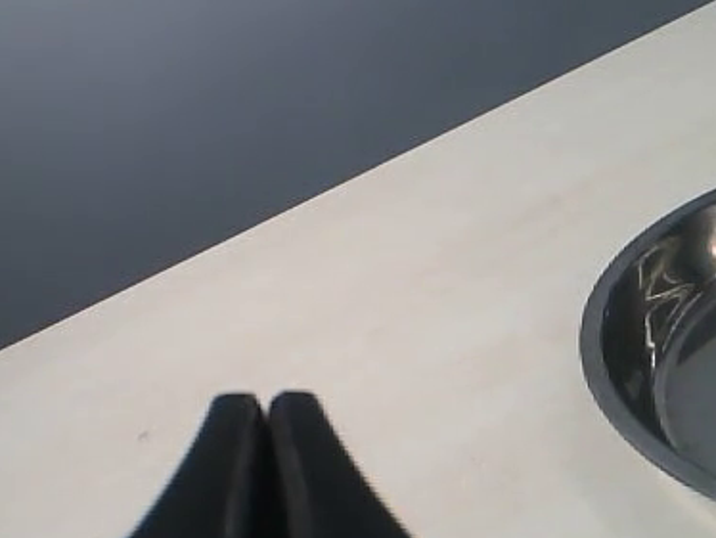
closer to viewer pixel (x=159, y=90) vs the dish at (x=642, y=374): The dish at (x=642, y=374).
pixel (x=228, y=46) camera distance: 93.7 centimeters.
depth to pixel (x=307, y=56): 96.4 centimeters.
lens-to-pixel (x=79, y=244) distance: 98.2 centimeters.
depth at pixel (x=146, y=200): 98.2 centimeters.
range to pixel (x=188, y=372): 57.3 centimeters.
